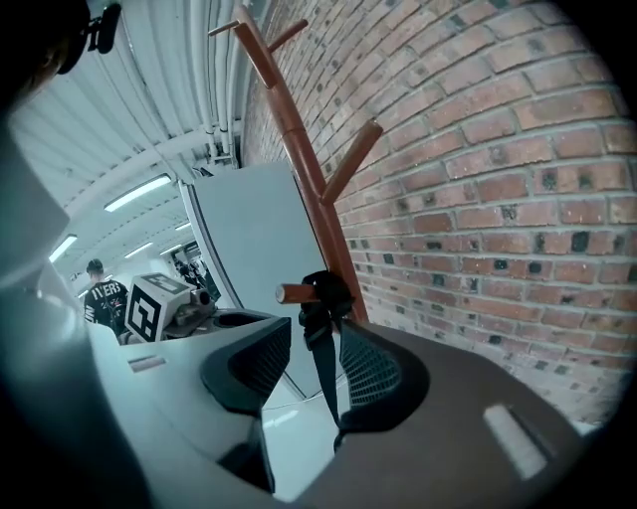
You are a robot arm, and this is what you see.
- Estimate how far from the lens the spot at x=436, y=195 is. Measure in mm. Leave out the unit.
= 299
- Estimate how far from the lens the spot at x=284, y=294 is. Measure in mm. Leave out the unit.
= 116
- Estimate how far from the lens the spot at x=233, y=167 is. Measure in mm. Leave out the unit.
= 2244
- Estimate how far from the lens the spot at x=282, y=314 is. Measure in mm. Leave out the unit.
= 732
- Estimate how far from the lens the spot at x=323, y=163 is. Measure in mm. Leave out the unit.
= 597
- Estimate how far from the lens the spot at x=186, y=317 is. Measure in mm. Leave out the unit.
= 126
